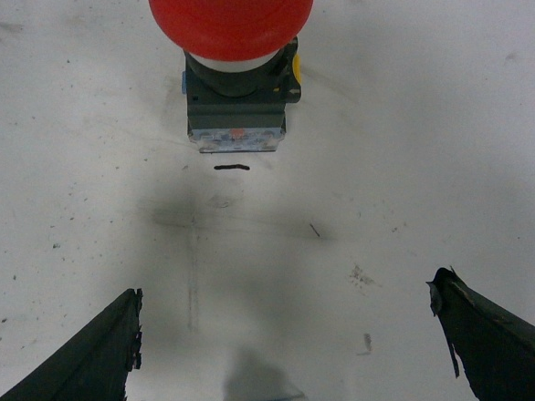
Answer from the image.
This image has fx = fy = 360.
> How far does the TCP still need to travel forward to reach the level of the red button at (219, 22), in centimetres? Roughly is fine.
1 centimetre or so.
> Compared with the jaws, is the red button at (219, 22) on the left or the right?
Left, as far as I can tell.
